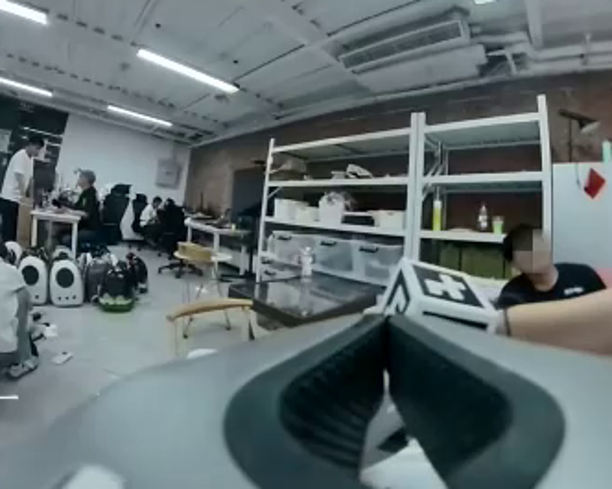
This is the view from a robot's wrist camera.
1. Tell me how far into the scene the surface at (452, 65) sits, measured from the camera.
Around 1.96 m.
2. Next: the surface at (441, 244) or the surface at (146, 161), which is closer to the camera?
The surface at (441, 244).
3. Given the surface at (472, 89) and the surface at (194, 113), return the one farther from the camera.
The surface at (194, 113).
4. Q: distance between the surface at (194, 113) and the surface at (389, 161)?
Around 4.08 m.
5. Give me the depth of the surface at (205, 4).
Around 2.04 m.
